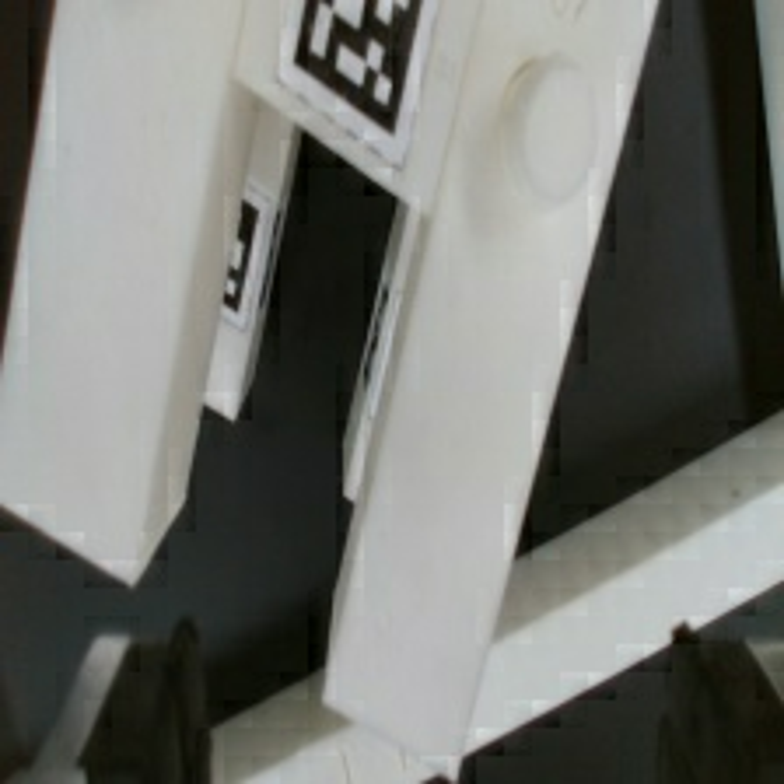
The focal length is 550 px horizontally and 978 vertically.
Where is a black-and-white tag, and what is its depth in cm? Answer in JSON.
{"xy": [362, 64], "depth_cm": 10.2}
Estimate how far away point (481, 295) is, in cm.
10.6
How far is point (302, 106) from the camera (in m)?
0.102
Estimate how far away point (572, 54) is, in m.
0.102
